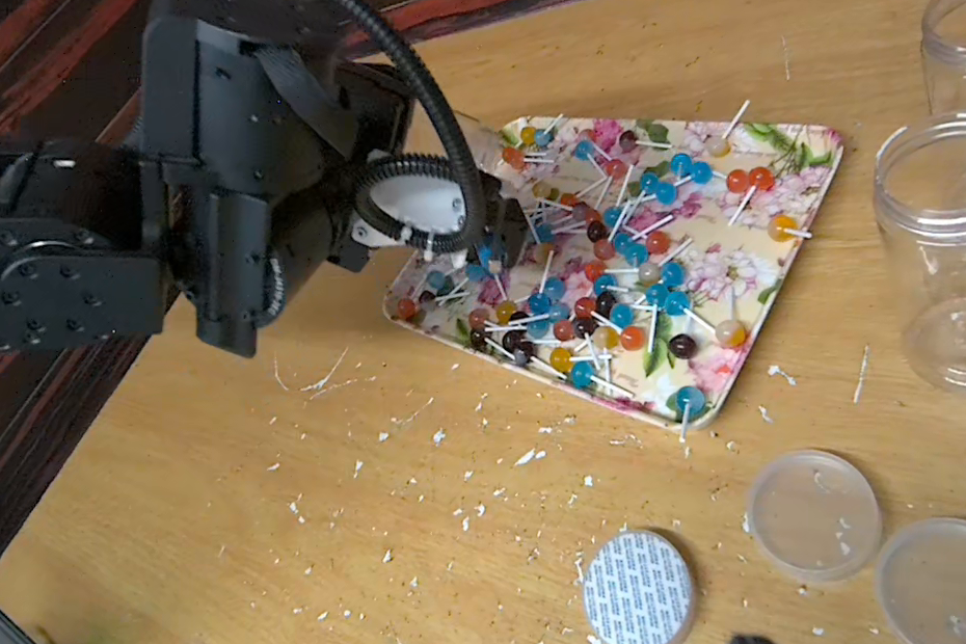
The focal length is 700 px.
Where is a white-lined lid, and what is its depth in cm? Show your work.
Pixel: (637, 595)
Edge pixels: (583, 603), (694, 586)
Apparent span = √((694 - 583)² + (603 - 586)²) = 112 px
True span ≈ 5.4 cm
Depth = focal length · true span / apparent span = 700 · 5.4 / 112 = 33.8 cm
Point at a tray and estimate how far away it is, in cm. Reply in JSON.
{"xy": [809, 173], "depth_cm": 43.5}
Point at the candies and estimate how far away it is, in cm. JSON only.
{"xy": [613, 272], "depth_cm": 47.1}
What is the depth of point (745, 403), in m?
0.374
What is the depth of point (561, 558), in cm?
37.6
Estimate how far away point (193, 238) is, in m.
0.279
